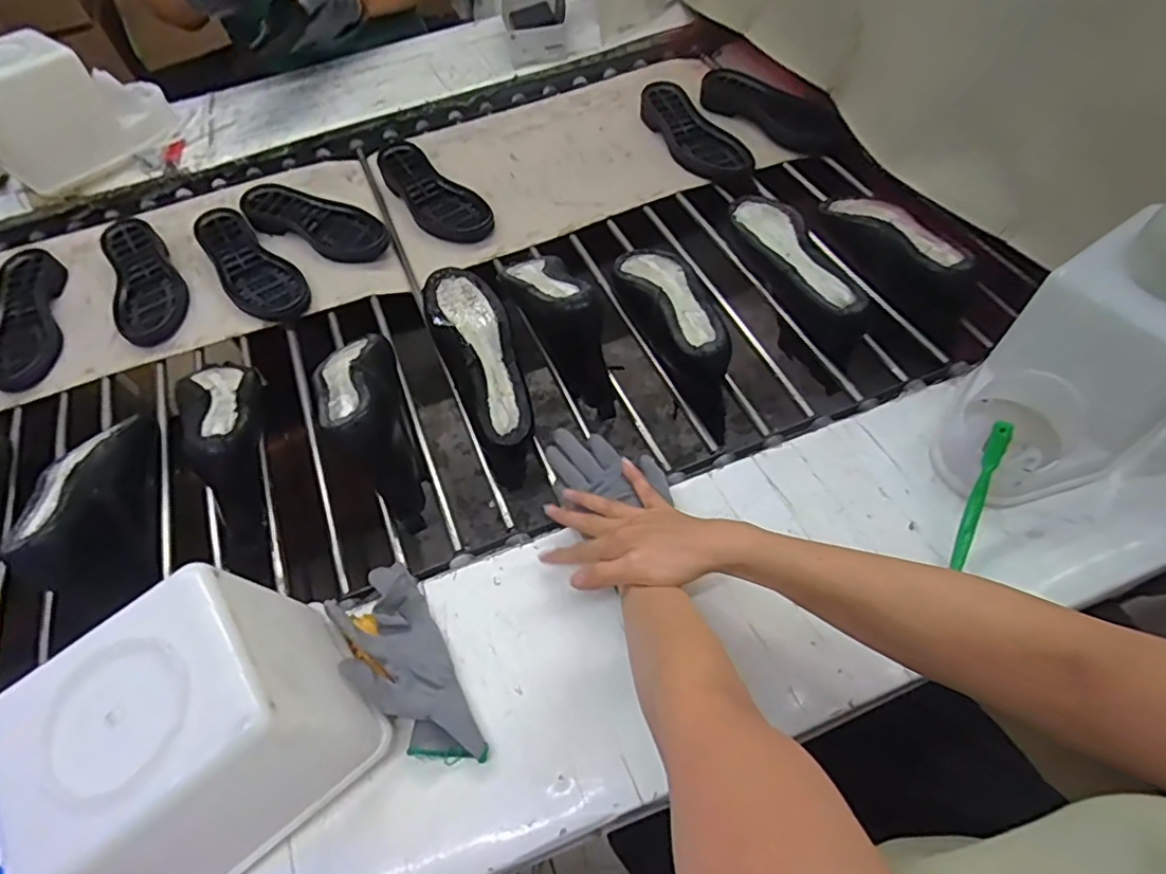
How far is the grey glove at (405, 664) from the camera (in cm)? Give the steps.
Opposite edges: (376, 568), (451, 757)
Real size ≈ 16.5 cm
Size in pixels = √((451 - 376)² + (757 - 568)²) = 203 px
Focal length ≈ 600 px
Depth = focal length · real size / size in pixels = 600 · 16.5 / 203 = 48.8 cm
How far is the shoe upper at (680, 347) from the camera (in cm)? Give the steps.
Opposite edges: (613, 263), (725, 434)
Real size ≈ 23.9 cm
Size in pixels = √((725 - 613)² + (434 - 263)²) = 204 px
Depth = focal length · real size / size in pixels = 600 · 23.9 / 204 = 70.3 cm
